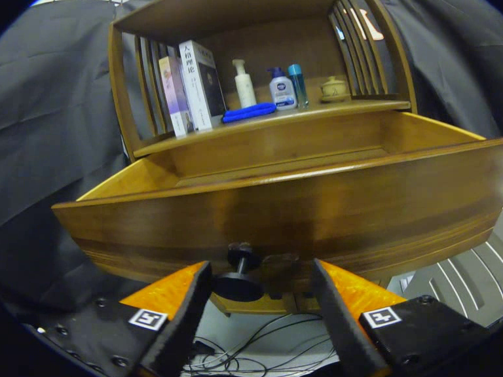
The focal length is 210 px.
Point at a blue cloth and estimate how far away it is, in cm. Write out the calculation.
Position in the image: (249, 112)
Opposite edges: (222, 118), (276, 106)
Apparent size = sqrt((276 - 222)^2 + (118 - 106)^2) = 55 px
Physical size ≈ 13.5 cm
Distance = focal length * physical size / apparent size = 210 * 13.5 / 55 = 51.5 cm
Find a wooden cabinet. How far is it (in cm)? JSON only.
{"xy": [259, 34], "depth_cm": 54.2}
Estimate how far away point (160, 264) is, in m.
0.189
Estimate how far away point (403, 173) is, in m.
0.121
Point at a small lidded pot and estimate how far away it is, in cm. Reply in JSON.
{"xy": [333, 89], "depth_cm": 49.5}
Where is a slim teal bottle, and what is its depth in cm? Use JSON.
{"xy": [298, 85], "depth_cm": 51.7}
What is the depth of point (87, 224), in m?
0.183
